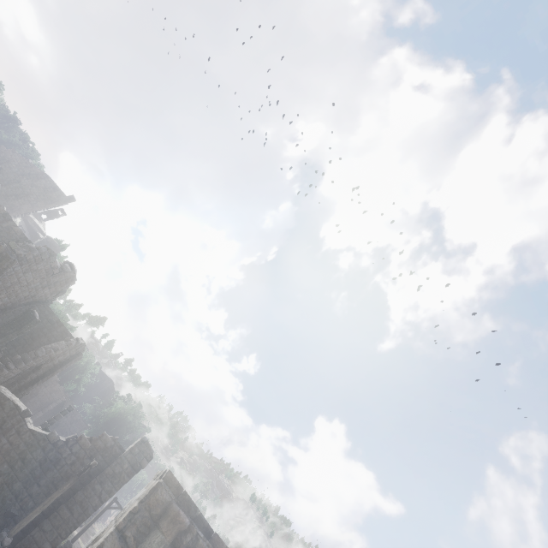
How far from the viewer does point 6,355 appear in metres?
22.5

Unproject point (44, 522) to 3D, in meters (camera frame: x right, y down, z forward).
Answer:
(-10.84, 11.77, 12.97)

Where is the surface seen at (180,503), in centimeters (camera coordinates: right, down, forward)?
(-254, 622, 742)

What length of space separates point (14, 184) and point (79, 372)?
113 feet

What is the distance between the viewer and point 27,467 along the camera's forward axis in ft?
44.9

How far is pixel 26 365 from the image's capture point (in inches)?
754

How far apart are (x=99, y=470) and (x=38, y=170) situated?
56.4 metres

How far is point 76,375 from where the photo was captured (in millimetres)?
44906

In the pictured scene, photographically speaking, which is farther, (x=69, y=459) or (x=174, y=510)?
(x=69, y=459)

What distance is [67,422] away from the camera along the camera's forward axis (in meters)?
36.8

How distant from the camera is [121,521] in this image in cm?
678

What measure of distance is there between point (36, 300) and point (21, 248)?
4.29 metres

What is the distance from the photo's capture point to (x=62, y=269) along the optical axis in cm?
1384

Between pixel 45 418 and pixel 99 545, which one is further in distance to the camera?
pixel 45 418

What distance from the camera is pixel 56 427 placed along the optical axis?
118ft

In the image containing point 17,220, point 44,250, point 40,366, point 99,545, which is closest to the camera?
point 99,545

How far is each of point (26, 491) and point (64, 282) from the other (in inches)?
403

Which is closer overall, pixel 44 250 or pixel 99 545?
pixel 99 545

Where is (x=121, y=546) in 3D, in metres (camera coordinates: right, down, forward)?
(-3.63, 6.49, 6.52)

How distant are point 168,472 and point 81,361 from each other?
156 feet

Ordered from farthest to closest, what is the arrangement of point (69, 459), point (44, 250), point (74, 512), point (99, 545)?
point (69, 459), point (74, 512), point (44, 250), point (99, 545)

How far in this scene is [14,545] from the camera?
1241 cm

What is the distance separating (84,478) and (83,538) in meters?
33.2
